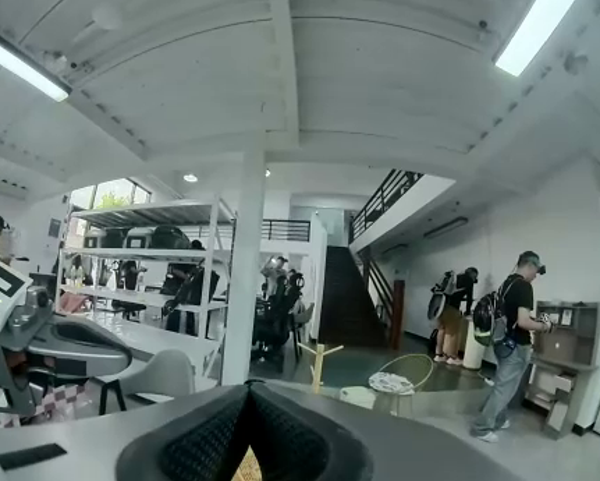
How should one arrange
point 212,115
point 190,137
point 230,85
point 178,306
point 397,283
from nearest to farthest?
point 178,306 < point 230,85 < point 212,115 < point 190,137 < point 397,283

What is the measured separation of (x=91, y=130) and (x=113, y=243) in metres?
1.429

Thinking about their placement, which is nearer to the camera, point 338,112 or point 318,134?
point 338,112

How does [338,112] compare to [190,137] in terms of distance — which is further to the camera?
[190,137]

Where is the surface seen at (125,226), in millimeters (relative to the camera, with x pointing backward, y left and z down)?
(-2047, 2090, -255)

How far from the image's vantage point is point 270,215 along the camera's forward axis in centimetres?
784.9

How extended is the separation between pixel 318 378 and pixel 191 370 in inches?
29.45

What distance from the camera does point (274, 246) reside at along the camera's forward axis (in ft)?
24.408

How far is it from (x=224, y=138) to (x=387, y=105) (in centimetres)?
168.5

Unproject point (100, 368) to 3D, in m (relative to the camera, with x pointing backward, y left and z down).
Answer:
(-0.123, 0.192, 0.121)

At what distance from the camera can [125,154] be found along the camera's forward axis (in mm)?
2209

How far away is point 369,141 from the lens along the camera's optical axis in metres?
2.225

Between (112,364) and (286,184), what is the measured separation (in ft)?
26.850

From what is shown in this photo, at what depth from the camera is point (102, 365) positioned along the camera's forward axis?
0.125 metres

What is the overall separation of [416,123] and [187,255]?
2462 millimetres

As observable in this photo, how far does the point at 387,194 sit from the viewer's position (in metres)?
5.067

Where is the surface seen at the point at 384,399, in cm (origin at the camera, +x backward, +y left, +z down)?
(-169.6, -91.3, 149.5)

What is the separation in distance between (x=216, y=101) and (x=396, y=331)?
168.14 inches

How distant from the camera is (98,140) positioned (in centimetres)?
180.4

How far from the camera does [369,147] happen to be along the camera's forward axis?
2211mm

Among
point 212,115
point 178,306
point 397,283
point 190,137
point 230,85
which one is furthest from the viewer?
point 397,283

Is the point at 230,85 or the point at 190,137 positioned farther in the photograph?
the point at 190,137

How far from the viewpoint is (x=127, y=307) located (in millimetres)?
2383
